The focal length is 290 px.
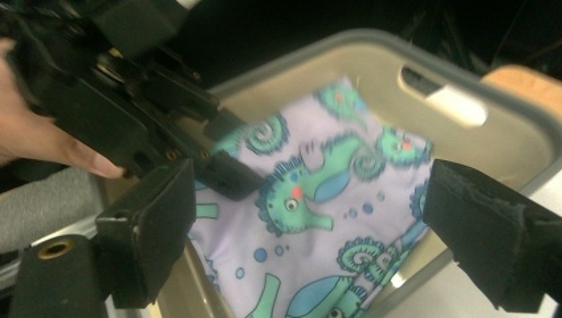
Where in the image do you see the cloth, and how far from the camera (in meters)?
(318, 192), 0.214 meters

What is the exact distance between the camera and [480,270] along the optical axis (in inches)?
2.87

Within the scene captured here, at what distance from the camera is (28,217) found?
41.44 inches

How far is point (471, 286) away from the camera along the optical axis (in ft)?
0.647

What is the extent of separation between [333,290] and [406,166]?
12.2 cm

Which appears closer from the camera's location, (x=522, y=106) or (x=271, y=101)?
(x=522, y=106)

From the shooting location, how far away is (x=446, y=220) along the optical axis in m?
0.084

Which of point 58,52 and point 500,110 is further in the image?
point 500,110

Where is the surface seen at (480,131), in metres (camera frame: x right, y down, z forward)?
(0.155, -0.021, 0.222)

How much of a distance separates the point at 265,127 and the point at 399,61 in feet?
0.454

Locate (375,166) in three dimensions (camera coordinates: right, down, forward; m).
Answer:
(0.077, 0.006, 0.233)

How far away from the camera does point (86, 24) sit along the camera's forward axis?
0.126m

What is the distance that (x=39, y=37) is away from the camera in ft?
0.378

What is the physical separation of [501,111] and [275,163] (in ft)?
0.538

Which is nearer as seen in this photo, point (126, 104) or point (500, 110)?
point (126, 104)

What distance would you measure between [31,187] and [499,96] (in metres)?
1.506

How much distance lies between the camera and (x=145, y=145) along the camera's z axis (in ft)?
0.436

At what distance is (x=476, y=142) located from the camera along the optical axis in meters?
0.228
